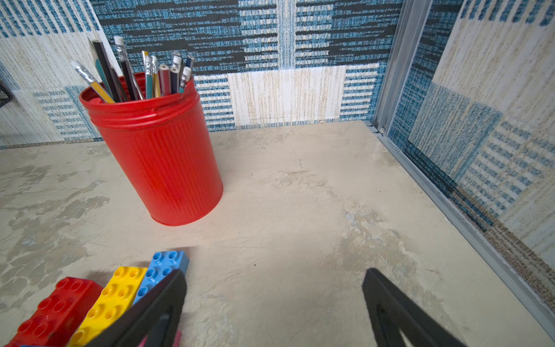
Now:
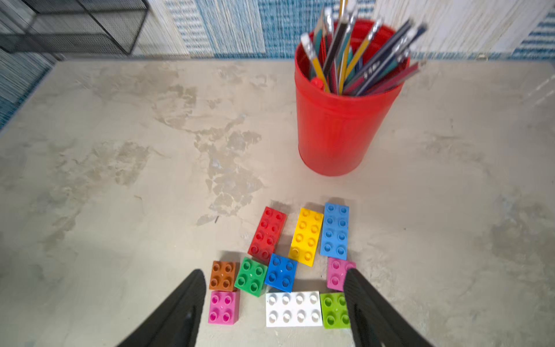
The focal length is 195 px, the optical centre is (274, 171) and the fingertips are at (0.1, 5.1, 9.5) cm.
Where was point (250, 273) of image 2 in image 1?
out of view
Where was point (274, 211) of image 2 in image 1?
[72, 280]
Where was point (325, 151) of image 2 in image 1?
[155, 191]
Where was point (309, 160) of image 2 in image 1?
[152, 211]
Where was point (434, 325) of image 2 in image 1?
out of view
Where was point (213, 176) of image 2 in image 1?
[13, 257]
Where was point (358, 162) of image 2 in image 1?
[213, 204]
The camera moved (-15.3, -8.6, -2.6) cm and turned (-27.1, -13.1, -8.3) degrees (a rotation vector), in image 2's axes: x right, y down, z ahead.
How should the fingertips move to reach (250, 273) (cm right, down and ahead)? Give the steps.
In image 1: out of view, so can't triangulate
Depth: about 23.6 cm
Right of the camera: about -2.9 cm
Down from the camera: about 11.5 cm
From the fingertips = (right, down, depth) - fingertips = (-2.9, 11.5, 23.6) - (0.1, 5.1, 9.5) = (-3.0, 6.4, 14.1) cm
Between the fingers? no
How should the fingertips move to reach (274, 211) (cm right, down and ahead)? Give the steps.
In image 1: (72, 280)
Lens distortion: small
Corrected for the turn = (72, 280) rotated by (27.1, 13.1, 8.3) degrees = (156, 150)
Disparity in x = 156 - 274 = -118 px
Pixels from centre = 156 - 274 = -118 px
Depth = (focal length * move right - pixels from centre * move ahead) / disparity = (195 * (-15.3) - (-118) * (-2.6)) / (-118) = (-2983.5 - 306.8) / (-118) = -3290.3 / (-118) = 27.9 cm
Right of the camera: about 0.0 cm
Down from the camera: about 5.3 cm
From the fingertips = (right, down, depth) - fingertips = (0.0, 5.3, 27.9) - (0.1, 5.1, 9.5) = (-0.1, 0.2, 18.4) cm
Between the fingers? no
